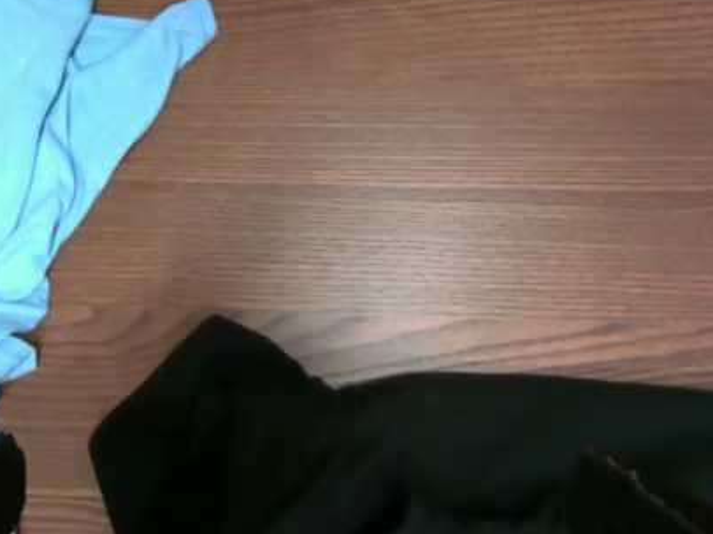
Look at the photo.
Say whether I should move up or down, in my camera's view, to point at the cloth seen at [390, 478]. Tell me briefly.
Down, toward the cloth seen at [390, 478].
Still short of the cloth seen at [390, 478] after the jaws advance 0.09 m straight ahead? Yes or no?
Yes
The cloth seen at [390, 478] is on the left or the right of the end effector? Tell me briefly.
Going by the photo, right.
